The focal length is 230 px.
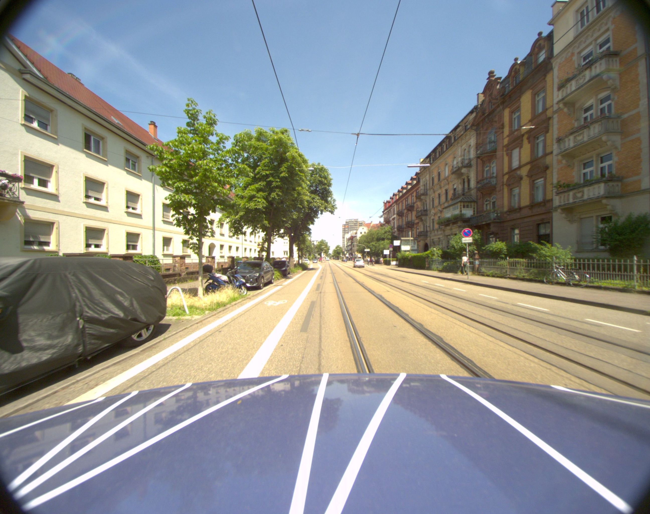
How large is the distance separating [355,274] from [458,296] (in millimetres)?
13440

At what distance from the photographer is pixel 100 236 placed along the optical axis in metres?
14.7

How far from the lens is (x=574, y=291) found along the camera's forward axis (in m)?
9.78

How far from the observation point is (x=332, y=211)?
27.8 metres

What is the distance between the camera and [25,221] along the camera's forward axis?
36.0 ft

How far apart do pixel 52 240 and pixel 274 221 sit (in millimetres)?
12005

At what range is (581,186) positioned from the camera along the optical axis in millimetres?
14750

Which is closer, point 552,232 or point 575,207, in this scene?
point 575,207

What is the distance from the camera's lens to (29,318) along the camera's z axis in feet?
9.00

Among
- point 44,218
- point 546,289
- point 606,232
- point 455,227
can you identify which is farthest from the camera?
point 455,227

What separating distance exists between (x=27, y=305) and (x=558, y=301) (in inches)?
551

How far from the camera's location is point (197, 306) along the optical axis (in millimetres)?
7948

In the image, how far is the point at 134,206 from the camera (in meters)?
17.2

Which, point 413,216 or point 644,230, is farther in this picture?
point 413,216

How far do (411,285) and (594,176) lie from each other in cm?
1464

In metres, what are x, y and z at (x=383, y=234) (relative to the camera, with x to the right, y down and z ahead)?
(13.57, -6.01, 53.91)

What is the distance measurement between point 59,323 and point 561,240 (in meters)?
25.4

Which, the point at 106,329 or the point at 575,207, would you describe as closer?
the point at 106,329

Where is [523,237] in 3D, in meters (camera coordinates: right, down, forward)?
(17.68, -1.96, 20.41)

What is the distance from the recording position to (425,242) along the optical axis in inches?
1616

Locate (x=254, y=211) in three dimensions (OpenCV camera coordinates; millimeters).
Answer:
(-5100, -3411, 16239)

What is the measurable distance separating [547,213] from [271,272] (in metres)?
22.0

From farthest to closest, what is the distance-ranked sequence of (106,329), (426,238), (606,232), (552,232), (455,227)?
(426,238) → (455,227) → (552,232) → (606,232) → (106,329)
